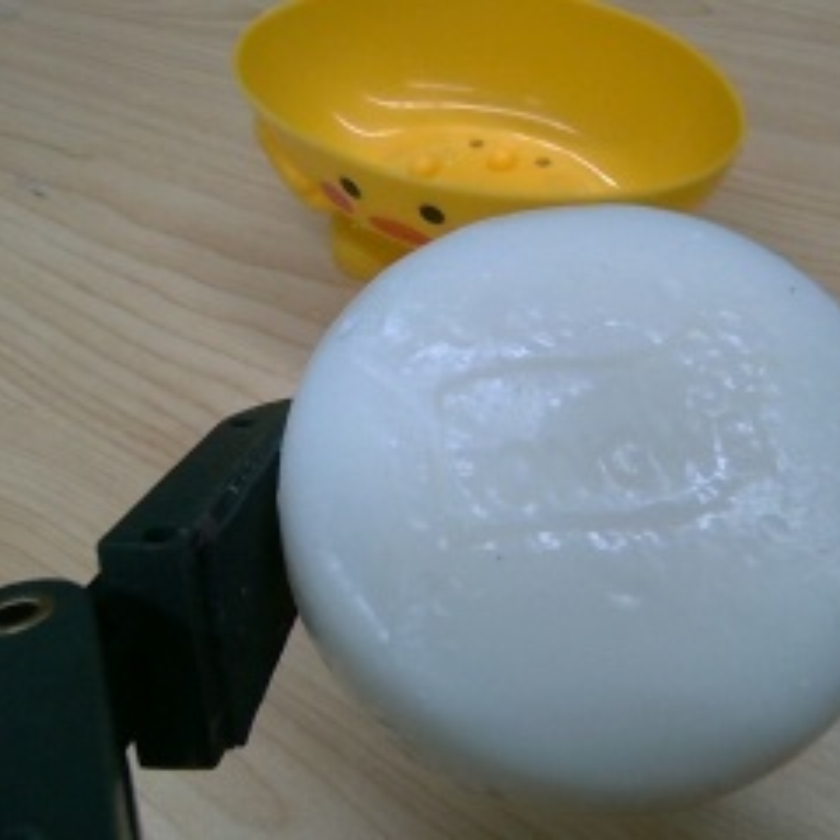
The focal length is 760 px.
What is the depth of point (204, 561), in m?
0.069
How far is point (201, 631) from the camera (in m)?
0.069
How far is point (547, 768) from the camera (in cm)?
6.7
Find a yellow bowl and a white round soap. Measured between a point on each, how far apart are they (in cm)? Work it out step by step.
Yellow bowl: pixel (491, 113), depth ≈ 21.3 cm
White round soap: pixel (607, 488), depth ≈ 7.2 cm
Offset across the image ≈ 9.4 cm
Depth offset = 21.3 − 7.2 = 14.1 cm
Total distance = √(offset across the image² + depth offset²) = √(9.4² + 14.1²) = 16.9 cm
